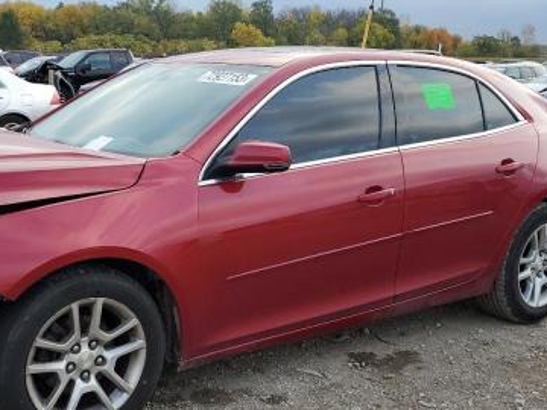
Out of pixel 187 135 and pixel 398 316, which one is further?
pixel 398 316

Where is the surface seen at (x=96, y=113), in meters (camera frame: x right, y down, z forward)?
(-0.93, -0.49, 4.15)

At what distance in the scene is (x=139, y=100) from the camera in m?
4.04

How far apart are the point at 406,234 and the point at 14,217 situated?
2.02 metres

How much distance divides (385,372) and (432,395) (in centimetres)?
30

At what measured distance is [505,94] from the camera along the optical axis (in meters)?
4.82

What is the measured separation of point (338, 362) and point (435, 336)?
2.52ft

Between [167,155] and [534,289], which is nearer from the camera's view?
[167,155]

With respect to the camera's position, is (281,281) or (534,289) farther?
(534,289)

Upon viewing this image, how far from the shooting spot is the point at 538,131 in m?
4.85

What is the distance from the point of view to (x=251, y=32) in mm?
71665

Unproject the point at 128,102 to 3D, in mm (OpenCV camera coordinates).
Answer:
(-751, -531, 4083)

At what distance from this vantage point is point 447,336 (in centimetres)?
474

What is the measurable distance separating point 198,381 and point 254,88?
146 centimetres

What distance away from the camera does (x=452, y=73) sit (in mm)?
4610

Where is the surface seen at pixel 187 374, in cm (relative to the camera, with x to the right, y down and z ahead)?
(-43, 86, 397)

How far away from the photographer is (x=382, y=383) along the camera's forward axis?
4027mm

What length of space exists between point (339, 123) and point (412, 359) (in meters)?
1.37

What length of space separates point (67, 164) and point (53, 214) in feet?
0.88

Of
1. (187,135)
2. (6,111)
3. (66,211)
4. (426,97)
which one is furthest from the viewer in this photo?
(6,111)

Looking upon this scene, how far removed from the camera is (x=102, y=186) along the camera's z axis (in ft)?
10.3

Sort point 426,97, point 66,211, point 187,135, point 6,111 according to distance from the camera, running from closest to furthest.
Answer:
1. point 66,211
2. point 187,135
3. point 426,97
4. point 6,111

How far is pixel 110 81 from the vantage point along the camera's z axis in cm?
459
